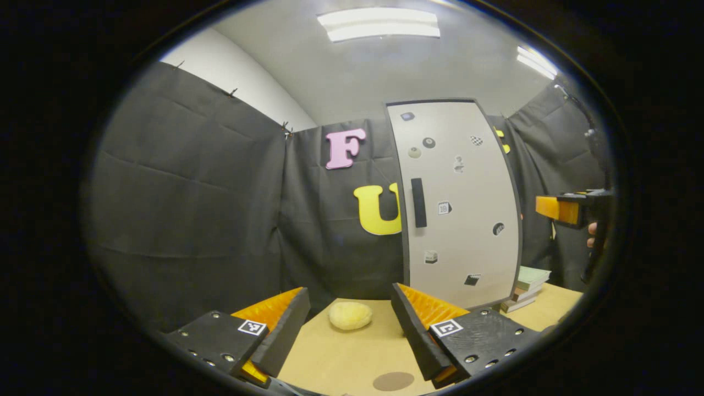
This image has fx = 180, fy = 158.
Measured from the camera, the spot at (295, 265) is 0.975 m away.
Measured from the camera, the spot at (278, 183) is 1.137 m away.
Measured from the camera, the spot at (379, 137) is 1.145 m away.
